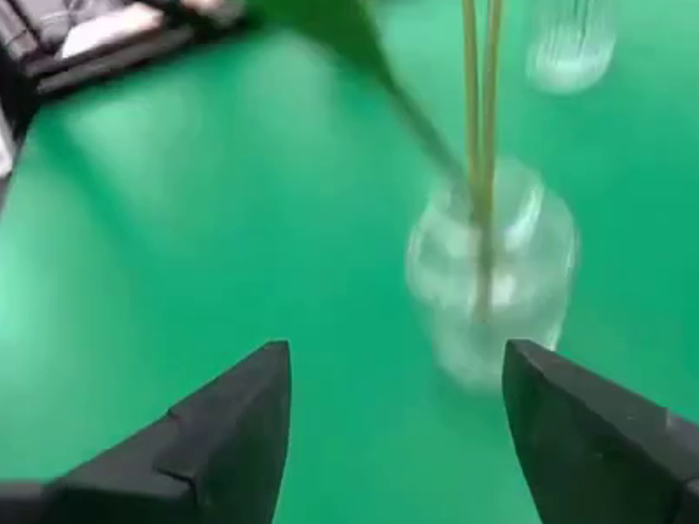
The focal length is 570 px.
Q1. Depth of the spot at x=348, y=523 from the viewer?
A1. Its depth is about 26.1cm.

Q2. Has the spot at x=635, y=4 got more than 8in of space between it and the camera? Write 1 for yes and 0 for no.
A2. 1

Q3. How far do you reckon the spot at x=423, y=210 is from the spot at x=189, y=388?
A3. My estimate is 18.6cm.

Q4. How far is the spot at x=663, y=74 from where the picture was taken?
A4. Maybe 40.4cm.

